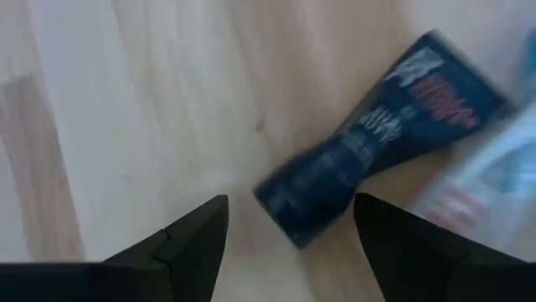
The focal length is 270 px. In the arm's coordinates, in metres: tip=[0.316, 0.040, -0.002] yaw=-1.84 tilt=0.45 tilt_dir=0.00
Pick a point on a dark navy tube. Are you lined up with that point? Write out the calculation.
Dark navy tube: at (374, 137)
Spot straight below the gripper: (294, 201)
Error right in the image: about 0.030 m
Error up in the image: about 0.024 m
Image right, in the arm's axes = (cos(yaw), sin(yaw)) = (cos(-1.84), sin(-1.84)) = (-0.266, -0.964)
Image up, in the arm's axes = (-sin(yaw), cos(yaw)) = (0.964, -0.266)
Move = error right * image right + error up * image up = 0.030 * (-0.266, -0.964) + 0.024 * (0.964, -0.266) = (0.015, -0.035) m
Target = tip + move = (0.316, 0.040) + (0.015, -0.035) = (0.331, 0.005) m
Length of the move = sqrt(0.015^2 + (-0.035)^2) = 0.038 m
Lined up (within 0.02 m)? 0.038 >= 0.02, so no
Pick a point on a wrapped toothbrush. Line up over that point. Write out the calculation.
Wrapped toothbrush: at (494, 164)
Spot straight below the gripper: (294, 201)
Error right in the image: about 0.079 m
Error up in the image: about 0.015 m
Image right, in the arm's axes = (cos(yaw), sin(yaw)) = (cos(-1.84), sin(-1.84)) = (-0.266, -0.964)
Image up, in the arm's axes = (-sin(yaw), cos(yaw)) = (0.964, -0.266)
Move = error right * image right + error up * image up = 0.079 * (-0.266, -0.964) + 0.015 * (0.964, -0.266) = (-0.007, -0.080) m
Target = tip + move = (0.316, 0.040) + (-0.007, -0.080) = (0.309, -0.040) m
Length of the move = sqrt((-0.007)^2 + (-0.080)^2) = 0.080 m
Lined up already (within 0.02 m)? 0.080 >= 0.02, so no
